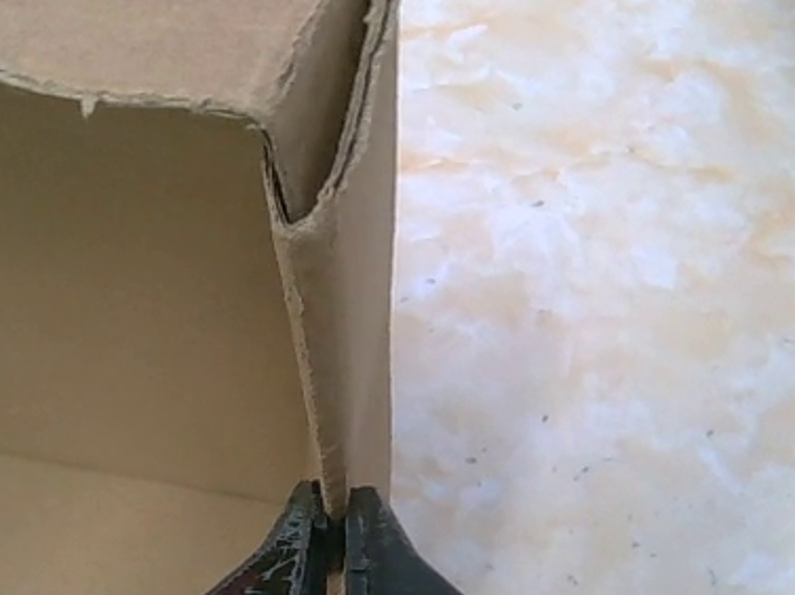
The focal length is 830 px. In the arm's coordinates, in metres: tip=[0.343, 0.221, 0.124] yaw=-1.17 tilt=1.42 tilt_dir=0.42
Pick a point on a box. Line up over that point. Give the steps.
Box: pixel (39, 165)
Spot straight below the gripper: (333, 517)
Offset right in the picture ≈ -0.041 m
Offset up in the picture ≈ 0.035 m
Picture right, in the arm's axes = (cos(yaw), sin(yaw)) = (cos(-1.17), sin(-1.17)) = (0.390, -0.921)
Picture up, in the arm's axes = (-sin(yaw), cos(yaw)) = (0.921, 0.390)
Move = offset right × picture right + offset up × picture up = -0.041 × (0.390, -0.921) + 0.035 × (0.921, 0.390) = (0.016, 0.051) m
Goal = tip + move = (0.343, 0.221) + (0.016, 0.051) = (0.359, 0.272) m
Distance to move = √(0.016² + 0.051²) = 0.053 m
Already lined up (within 0.02 m)? 0.053 ≥ 0.02, so no
